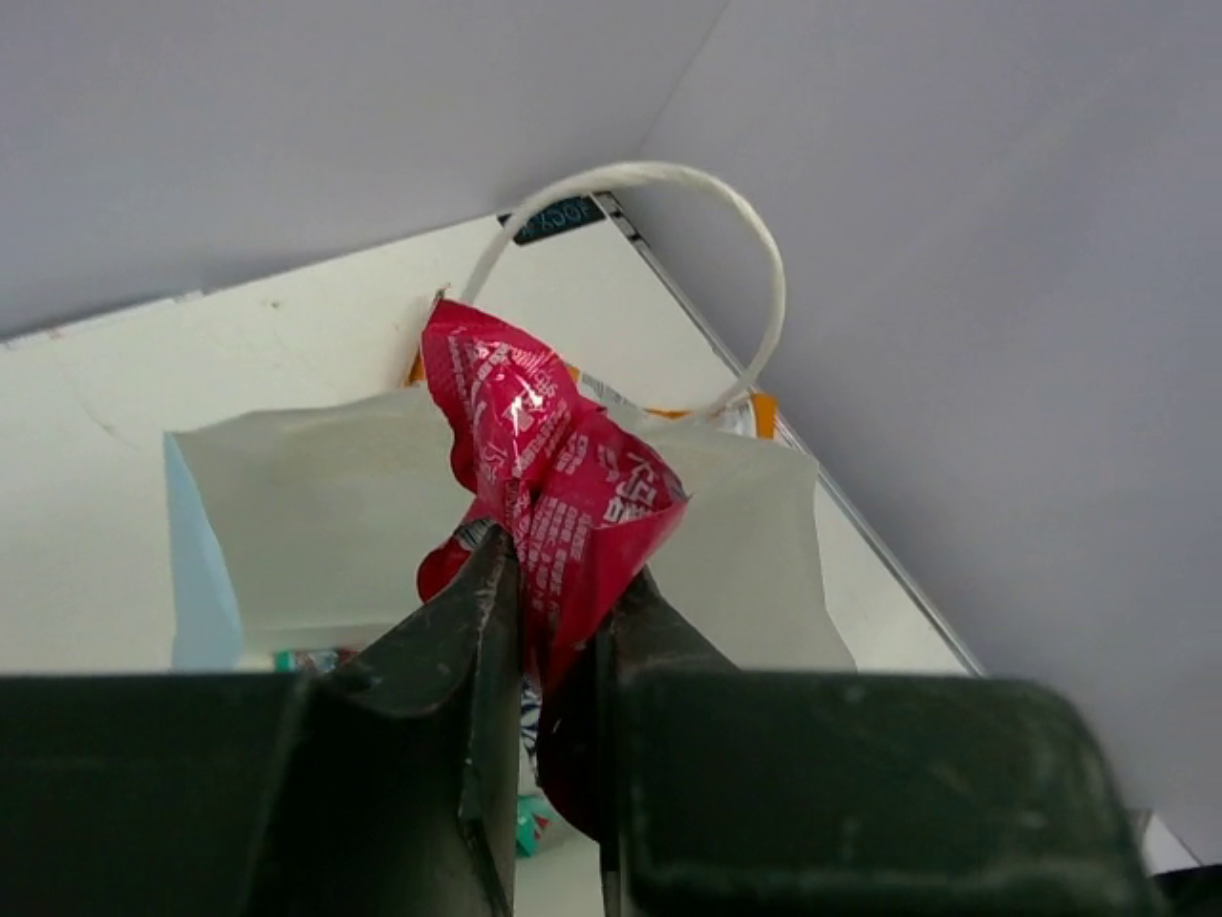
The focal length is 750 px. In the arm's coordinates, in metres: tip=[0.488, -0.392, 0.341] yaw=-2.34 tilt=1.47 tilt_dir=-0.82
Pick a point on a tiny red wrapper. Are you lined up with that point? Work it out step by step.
Tiny red wrapper: pixel (547, 469)
Going straight down, the gripper lands at: (326, 791)
Error right in the picture ≈ -0.016 m, after correcting for the viewing angle (in raw pixels, the point is right of the landing spot)
Error up in the picture ≈ 0.000 m
Picture right, in the arm's axes = (cos(yaw), sin(yaw)) = (cos(-2.34), sin(-2.34)) = (-0.696, -0.718)
Picture up, in the arm's axes = (-sin(yaw), cos(yaw)) = (0.718, -0.696)
Move = error right × picture right + error up × picture up = -0.016 × (-0.696, -0.718) + 0.000 × (0.718, -0.696) = (0.011, 0.011) m
Goal = tip + move = (0.488, -0.392) + (0.011, 0.011) = (0.499, -0.381) m
Length of the move = √(0.011² + 0.011²) = 0.016 m
Lined up (within 0.02 m)? 0.016 < 0.02, so yes
